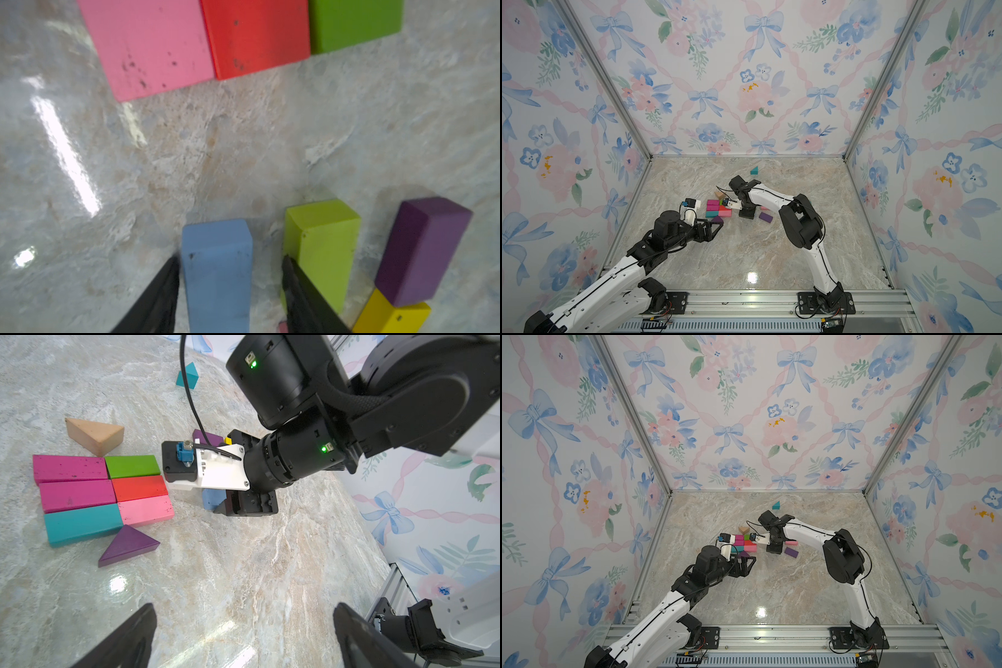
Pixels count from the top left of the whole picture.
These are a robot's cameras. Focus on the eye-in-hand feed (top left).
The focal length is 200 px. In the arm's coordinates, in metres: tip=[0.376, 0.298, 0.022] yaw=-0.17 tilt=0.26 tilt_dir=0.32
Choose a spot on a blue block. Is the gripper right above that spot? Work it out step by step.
Blue block: at (216, 268)
Spot straight below the gripper: (234, 267)
Gap right in the picture ≈ -0.010 m
Gap up in the picture ≈ 0.013 m
Picture right, in the arm's axes = (cos(yaw), sin(yaw)) = (cos(-0.17), sin(-0.17)) = (0.986, -0.169)
Picture up, in the arm's axes = (-sin(yaw), cos(yaw)) = (0.169, 0.986)
Move = gap right × picture right + gap up × picture up = -0.010 × (0.986, -0.169) + 0.013 × (0.169, 0.986) = (-0.008, 0.015) m
Target = tip + move = (0.376, 0.298) + (-0.008, 0.015) = (0.368, 0.313) m
Length of the move = √((-0.008)² + 0.015²) = 0.017 m
Lined up (within 0.02 m)? 0.017 < 0.02, so yes
